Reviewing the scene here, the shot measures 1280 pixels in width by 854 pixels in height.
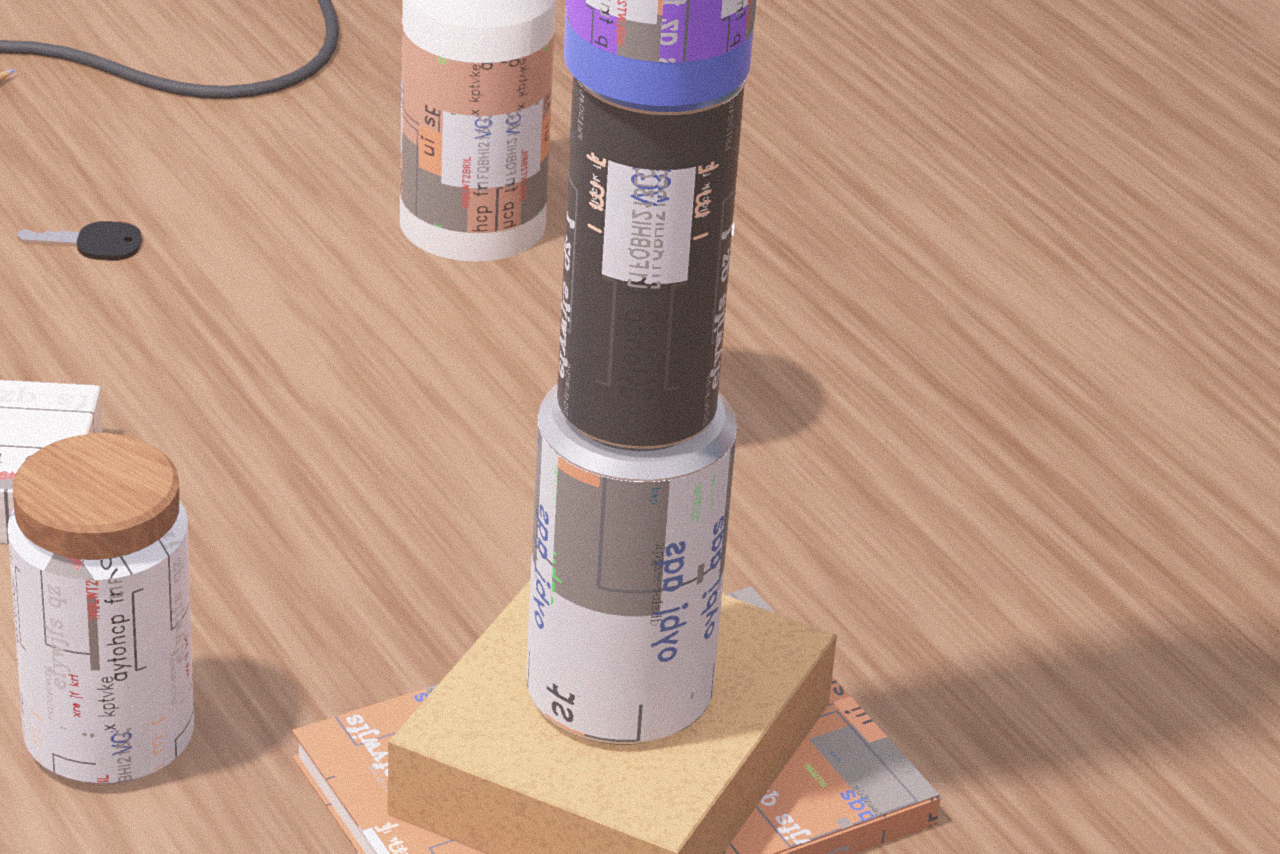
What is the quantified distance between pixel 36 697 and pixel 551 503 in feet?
0.682

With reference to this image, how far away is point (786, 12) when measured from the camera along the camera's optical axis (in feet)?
5.469

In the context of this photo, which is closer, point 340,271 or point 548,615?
point 548,615

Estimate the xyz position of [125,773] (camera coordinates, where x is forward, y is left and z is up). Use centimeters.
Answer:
(116.4, 18.3, -12.3)

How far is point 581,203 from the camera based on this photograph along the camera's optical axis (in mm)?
1018

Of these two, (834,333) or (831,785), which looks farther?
(834,333)

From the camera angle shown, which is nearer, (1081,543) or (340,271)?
(1081,543)

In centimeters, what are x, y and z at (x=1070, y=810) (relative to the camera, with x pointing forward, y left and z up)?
(119.0, -15.7, -14.0)

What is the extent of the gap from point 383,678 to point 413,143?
0.307 meters

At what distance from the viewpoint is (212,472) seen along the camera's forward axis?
1326mm

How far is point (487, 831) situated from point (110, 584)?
0.507 feet

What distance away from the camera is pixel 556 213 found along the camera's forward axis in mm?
1499

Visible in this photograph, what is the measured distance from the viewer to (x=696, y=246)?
1.019 metres

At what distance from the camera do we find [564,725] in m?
1.129

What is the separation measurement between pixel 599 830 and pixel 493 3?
43.3 centimetres

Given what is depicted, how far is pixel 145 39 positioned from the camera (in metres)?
1.608

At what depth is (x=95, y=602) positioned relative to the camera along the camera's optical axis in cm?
111.6
